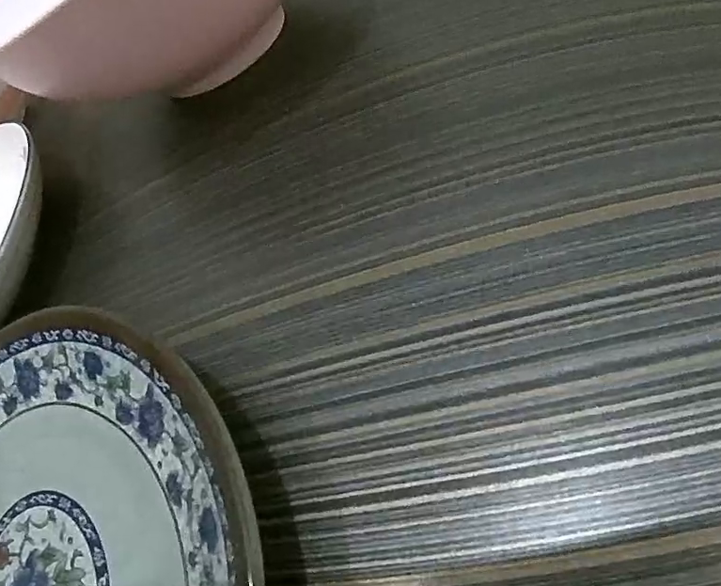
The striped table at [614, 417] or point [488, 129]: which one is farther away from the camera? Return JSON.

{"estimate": "point [488, 129]"}

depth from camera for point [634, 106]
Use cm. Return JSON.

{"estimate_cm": 15.1}

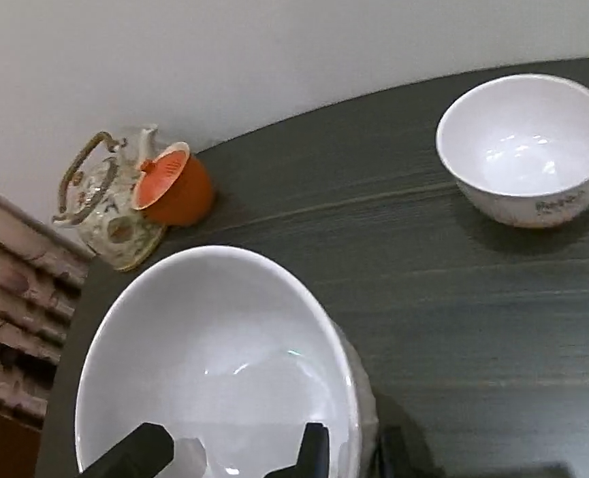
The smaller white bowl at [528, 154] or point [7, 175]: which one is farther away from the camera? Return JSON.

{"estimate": "point [7, 175]"}

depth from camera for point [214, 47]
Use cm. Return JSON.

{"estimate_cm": 42.6}

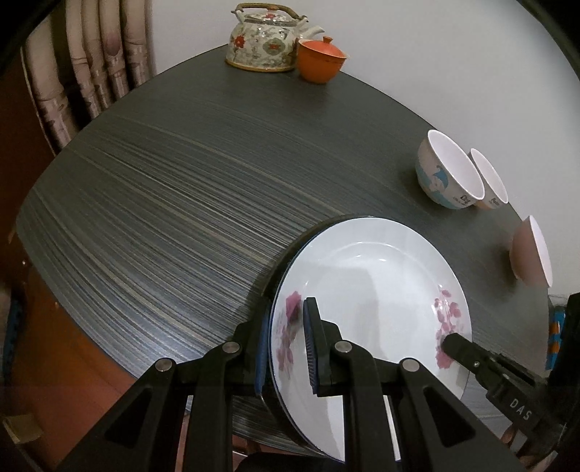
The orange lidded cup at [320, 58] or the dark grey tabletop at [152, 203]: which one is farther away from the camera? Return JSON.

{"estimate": "orange lidded cup"}

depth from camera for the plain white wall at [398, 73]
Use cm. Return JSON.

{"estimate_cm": 32.0}

